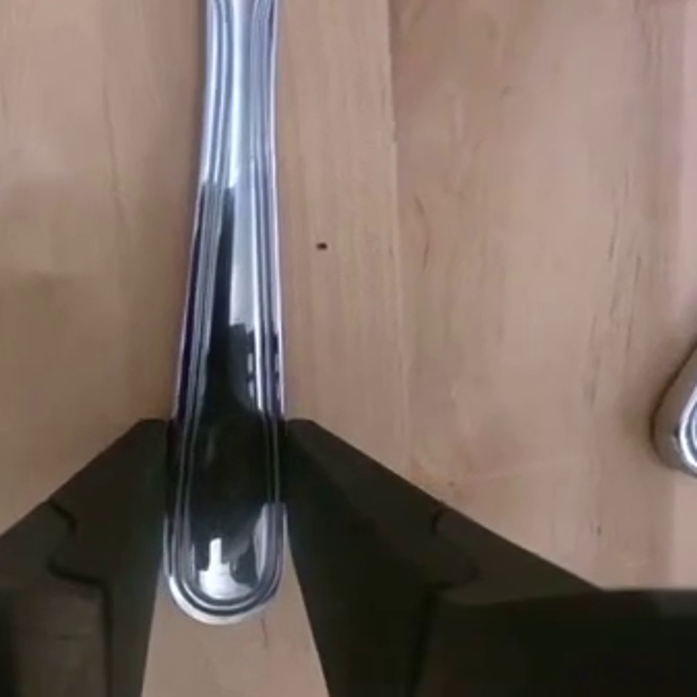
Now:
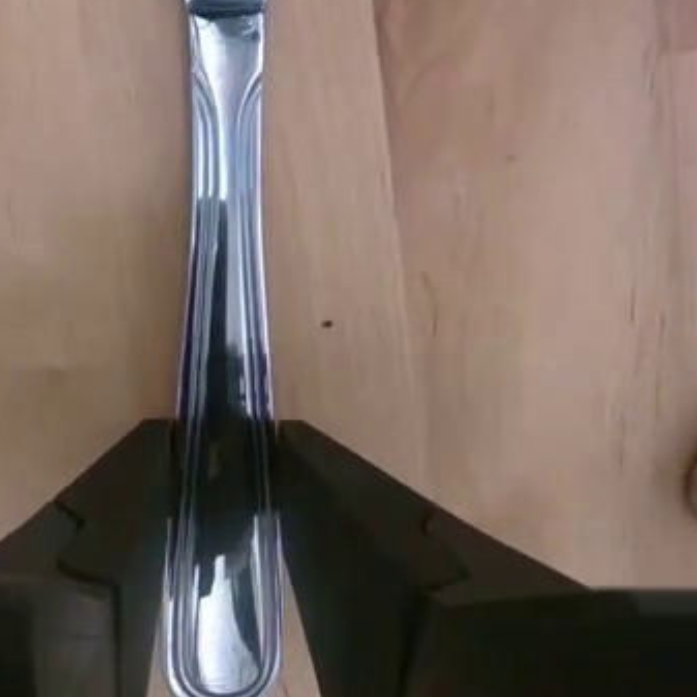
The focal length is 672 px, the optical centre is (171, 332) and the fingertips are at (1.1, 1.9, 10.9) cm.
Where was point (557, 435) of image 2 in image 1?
[535, 369]
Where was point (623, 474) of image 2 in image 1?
[593, 412]
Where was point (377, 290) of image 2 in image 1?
[372, 215]
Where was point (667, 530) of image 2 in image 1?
[631, 469]
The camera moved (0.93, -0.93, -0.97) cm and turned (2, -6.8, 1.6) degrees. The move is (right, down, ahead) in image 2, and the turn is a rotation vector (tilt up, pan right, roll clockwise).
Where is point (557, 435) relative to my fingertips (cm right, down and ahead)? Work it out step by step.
Match in image 1: (535, 369)
Lens distortion: small
Corrected for the turn = (535, 369) rotated by (-2, 6.8, -1.6) degrees = (648, 384)
Disparity in x = 648 − 557 = 91 px
Pixels from centre = 648 − 171 = 477 px
Depth = (focal length × move right − pixels from centre × move ahead) / disparity = (672 × 0.93 − 477 × (-0.97)) / 91 = (624.96 − (-462.69)) / 91 = 1087.65 / 91 = 12.0 cm
Right of the camera = (x − centre x) × depth / focal length = (557 − 171) × 12.0 / 672 = 6.9 cm
Down from the camera = (y − centre y) × depth / focal length = (435 − 332) × 12.0 / 672 = 1.8 cm
From the fingertips = (right, down, depth) − fingertips = (6.9, 1.8, 12.0) − (1.1, 1.9, 10.9) = (5.8, -0.1, 1.1) cm
Between the fingers? no
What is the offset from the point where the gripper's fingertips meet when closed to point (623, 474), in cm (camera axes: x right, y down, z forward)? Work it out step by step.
Match in image 1: (593, 412)
Lens distortion: small
Corrected for the turn = (593, 412) rotated by (-2, 6.8, -1.6) degrees = (719, 430)
Disparity in x = 719 − 623 = 96 px
Pixels from centre = 719 − 171 = 548 px
Depth = (focal length × move right − pixels from centre × move ahead) / disparity = (672 × 0.93 − 548 × (-0.97)) / 96 = (624.96 − (-531.56)) / 96 = 1156.52 / 96 = 12.0 cm
Right of the camera ≈ 8.2 cm
Down from the camera ≈ 2.6 cm
From the fingertips = (right, down, depth) − fingertips = (8.2, 2.6, 12.0) − (1.1, 1.9, 10.9) = (7.1, 0.7, 1.1) cm
Between the fingers? no
